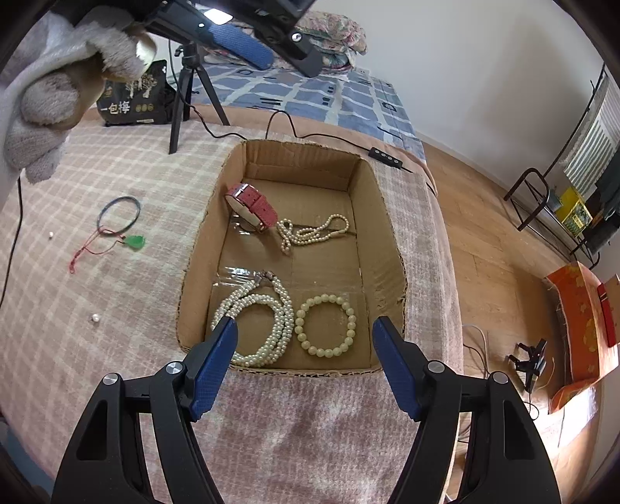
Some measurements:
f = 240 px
| closer to camera (point (x=399, y=389) vs point (x=467, y=165)) | Point (x=399, y=389). |
| distance camera to point (x=474, y=272) | 772 mm. |
| sensor-to-point (x=181, y=202) distance | 275 mm. |
| range point (x=479, y=121) to point (x=467, y=165) | 364 mm. |
| point (x=479, y=121) or point (x=494, y=174) farther away | Point (x=494, y=174). |
| point (x=298, y=315) depth from viewpoint | 211 mm. |
